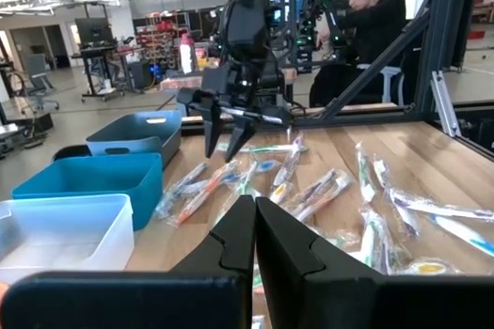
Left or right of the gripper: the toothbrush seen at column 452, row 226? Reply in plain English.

Horizontally, the toothbrush seen at column 452, row 226 is offset from the gripper to the right.

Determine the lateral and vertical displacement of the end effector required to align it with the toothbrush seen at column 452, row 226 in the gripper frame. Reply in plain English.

The alignment correction needed for the toothbrush seen at column 452, row 226 in the end effector's frame is 251mm to the right and 134mm down.

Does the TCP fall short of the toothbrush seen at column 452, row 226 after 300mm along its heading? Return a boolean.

False

